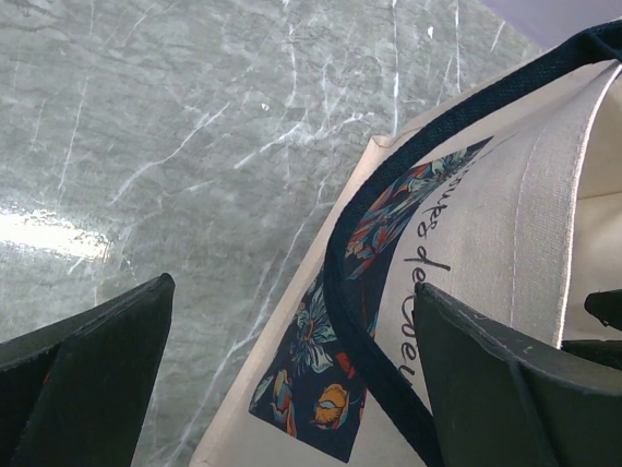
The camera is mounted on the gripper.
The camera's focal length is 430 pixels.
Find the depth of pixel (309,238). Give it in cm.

Pixel (309,238) is at a depth of 38.9 centimetres.

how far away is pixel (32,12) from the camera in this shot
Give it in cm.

Pixel (32,12) has a depth from the camera of 30.3 centimetres.

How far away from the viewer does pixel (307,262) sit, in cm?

Seen from the camera, pixel (307,262) lies at a depth of 38.2 centimetres.

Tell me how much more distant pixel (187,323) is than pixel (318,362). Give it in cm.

The range offset of pixel (187,323) beyond pixel (318,362) is 7.3 centimetres.

